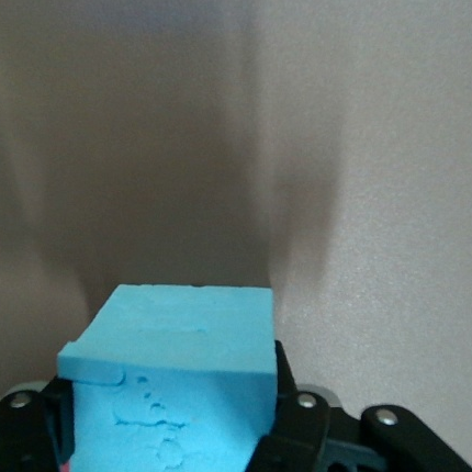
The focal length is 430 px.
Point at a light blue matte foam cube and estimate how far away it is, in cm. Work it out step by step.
Location: (171, 367)
Edges: (65, 378), (276, 378)
Size in the image = 276 - 65 = 211 px
Physical size: about 5.7 cm
Distance from the camera = focal length * physical size / size in the image = 430 * 5.7 / 211 = 11.6 cm
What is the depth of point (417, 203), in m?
0.149
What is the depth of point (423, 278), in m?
0.156
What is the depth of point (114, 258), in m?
0.169
